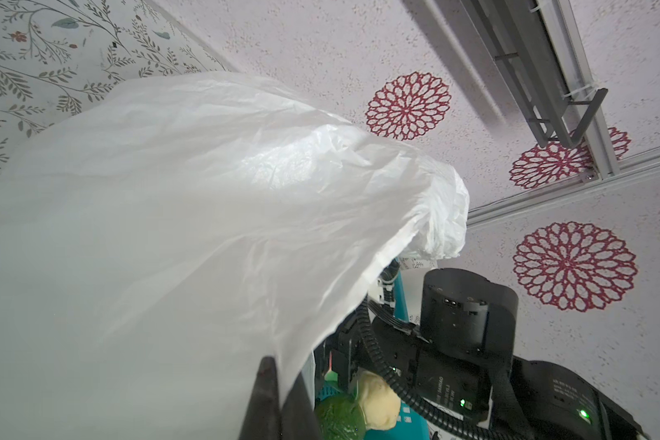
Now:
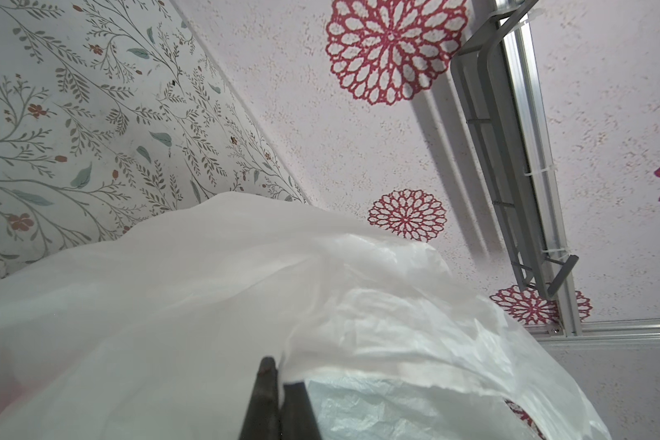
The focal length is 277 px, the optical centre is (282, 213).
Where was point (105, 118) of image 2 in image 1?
[56, 108]
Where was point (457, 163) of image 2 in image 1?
[450, 26]
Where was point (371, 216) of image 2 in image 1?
[369, 118]
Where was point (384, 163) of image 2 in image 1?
[368, 56]
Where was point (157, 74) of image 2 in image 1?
[93, 41]
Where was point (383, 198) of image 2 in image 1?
[377, 95]
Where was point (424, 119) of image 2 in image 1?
out of view
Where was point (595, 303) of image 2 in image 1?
[633, 135]
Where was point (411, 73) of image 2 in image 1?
out of view
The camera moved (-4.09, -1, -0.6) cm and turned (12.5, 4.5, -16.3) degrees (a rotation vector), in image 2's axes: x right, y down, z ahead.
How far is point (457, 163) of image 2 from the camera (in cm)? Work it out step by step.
Match in image 1: (450, 26)
Lens distortion: small, but non-square pixels can throw off triangulation
Depth ≈ 53.9 cm
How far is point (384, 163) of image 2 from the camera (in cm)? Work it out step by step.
Match in image 1: (368, 56)
Lens distortion: small, but non-square pixels can throw off triangulation
Depth ≈ 58.4 cm
